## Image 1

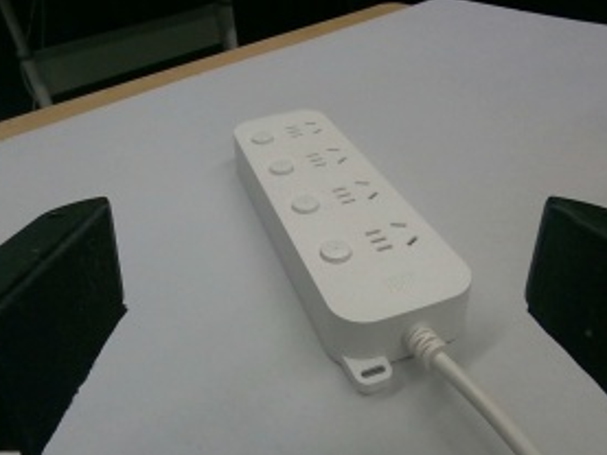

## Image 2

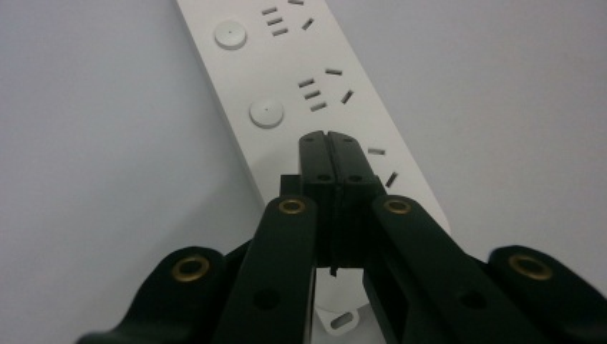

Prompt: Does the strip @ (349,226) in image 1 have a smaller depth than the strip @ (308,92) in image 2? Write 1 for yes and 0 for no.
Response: 0

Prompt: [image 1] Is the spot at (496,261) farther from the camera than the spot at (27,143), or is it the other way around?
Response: The spot at (27,143).

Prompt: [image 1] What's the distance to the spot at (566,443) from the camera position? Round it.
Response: 18 centimetres.

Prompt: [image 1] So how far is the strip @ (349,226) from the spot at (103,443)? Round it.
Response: 15 centimetres.

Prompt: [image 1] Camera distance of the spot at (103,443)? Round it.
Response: 18 centimetres.

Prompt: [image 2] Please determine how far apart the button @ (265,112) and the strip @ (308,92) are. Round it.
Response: 2 centimetres.

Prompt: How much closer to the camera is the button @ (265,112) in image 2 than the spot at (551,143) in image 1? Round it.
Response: 22 centimetres.

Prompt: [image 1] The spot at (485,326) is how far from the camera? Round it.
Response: 22 centimetres.

